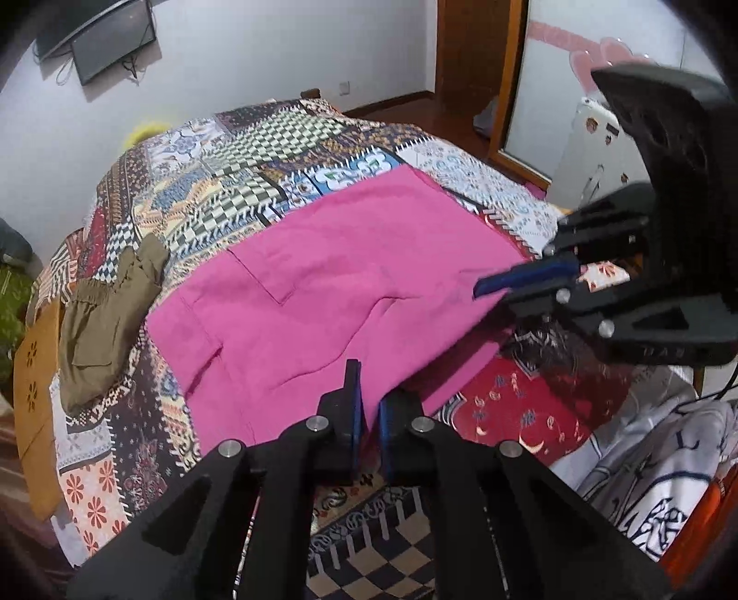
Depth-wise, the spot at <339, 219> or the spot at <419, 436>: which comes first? spot at <419, 436>
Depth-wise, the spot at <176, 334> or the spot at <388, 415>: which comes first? spot at <388, 415>
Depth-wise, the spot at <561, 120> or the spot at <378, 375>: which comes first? spot at <378, 375>
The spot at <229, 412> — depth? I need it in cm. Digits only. 14.0
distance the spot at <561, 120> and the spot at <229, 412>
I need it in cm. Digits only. 146.9
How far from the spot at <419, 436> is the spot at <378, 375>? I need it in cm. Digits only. 3.8
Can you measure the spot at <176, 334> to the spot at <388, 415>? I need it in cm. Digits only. 17.3
